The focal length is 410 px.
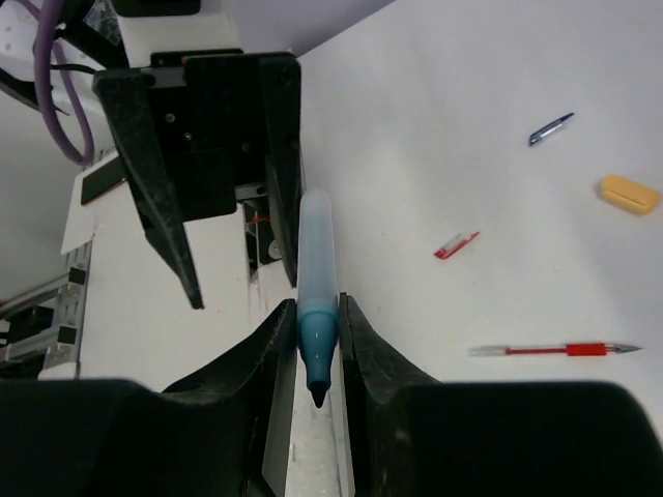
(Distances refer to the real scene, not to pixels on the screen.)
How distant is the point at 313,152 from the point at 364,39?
0.20m

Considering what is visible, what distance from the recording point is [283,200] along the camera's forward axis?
22.6 cm

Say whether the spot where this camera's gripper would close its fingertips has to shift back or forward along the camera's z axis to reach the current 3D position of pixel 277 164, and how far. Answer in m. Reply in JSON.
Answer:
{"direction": "forward", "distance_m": 0.076}

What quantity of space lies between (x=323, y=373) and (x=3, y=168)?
4.033 feet

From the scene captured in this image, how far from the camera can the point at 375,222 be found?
19.69 inches

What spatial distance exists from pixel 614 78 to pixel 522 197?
152mm

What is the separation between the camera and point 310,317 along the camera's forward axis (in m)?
0.13

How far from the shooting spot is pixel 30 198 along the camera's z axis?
1119 millimetres

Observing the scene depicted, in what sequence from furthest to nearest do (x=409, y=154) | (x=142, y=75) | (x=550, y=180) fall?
(x=409, y=154) → (x=550, y=180) → (x=142, y=75)

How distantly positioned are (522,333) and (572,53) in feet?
1.03

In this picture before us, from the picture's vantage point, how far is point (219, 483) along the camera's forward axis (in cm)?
5.5

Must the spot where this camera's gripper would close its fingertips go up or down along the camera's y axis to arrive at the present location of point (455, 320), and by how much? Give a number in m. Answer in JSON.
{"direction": "down", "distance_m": 0.051}

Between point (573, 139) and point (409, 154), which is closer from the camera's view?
point (573, 139)

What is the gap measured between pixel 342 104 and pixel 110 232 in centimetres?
53.5

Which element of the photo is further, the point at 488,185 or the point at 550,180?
the point at 488,185

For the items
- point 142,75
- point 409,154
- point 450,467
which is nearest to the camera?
point 450,467

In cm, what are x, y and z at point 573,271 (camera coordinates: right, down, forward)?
(22.1, 1.9, 37.4)

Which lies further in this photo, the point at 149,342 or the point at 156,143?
the point at 149,342

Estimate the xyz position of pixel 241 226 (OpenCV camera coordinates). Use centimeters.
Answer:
(-13.8, -3.8, 61.9)

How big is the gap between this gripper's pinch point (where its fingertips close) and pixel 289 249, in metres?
0.08

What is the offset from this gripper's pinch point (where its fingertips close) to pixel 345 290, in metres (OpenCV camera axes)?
(0.020, 0.027, 0.340)

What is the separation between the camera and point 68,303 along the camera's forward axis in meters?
0.81

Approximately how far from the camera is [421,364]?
0.42 m

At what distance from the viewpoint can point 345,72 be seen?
611 millimetres

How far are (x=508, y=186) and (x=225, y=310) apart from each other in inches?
15.69

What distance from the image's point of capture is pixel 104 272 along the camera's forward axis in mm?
774

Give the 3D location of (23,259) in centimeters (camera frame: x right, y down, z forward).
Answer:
(-106.6, 2.7, 139.1)
